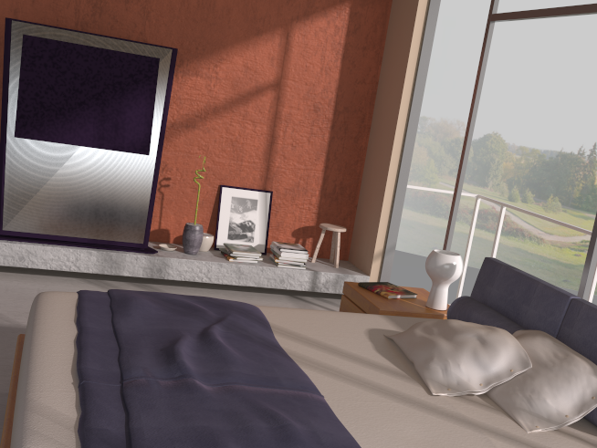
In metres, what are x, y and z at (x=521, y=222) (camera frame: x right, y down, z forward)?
(6.37, -0.06, 22.85)

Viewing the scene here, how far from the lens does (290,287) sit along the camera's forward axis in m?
6.69

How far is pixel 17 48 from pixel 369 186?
9.83ft

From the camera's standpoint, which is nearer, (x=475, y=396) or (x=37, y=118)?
(x=475, y=396)

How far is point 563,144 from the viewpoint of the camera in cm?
2223

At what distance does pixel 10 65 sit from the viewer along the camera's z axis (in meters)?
5.98

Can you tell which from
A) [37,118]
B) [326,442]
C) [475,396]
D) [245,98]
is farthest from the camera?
[245,98]

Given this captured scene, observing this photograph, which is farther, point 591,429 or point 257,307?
point 257,307

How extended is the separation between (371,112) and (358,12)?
0.85 meters

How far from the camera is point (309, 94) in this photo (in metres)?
7.02

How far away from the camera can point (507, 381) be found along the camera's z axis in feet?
10.7

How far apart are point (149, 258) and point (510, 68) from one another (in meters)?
18.4

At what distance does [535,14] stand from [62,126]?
3434 mm

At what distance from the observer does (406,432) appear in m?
2.79

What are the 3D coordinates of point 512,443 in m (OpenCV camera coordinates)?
(0.77, 0.79, 2.82)

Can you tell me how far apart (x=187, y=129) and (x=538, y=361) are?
4.21 metres

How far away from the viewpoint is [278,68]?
22.7ft

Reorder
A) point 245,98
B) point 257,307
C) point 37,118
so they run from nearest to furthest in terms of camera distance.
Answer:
point 257,307, point 37,118, point 245,98

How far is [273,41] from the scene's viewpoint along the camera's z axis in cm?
685

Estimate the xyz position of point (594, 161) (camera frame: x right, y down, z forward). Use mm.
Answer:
(8118, -1707, 21937)

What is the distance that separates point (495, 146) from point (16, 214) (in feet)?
61.3

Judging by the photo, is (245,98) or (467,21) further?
(467,21)

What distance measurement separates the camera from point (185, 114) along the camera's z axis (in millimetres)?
6777
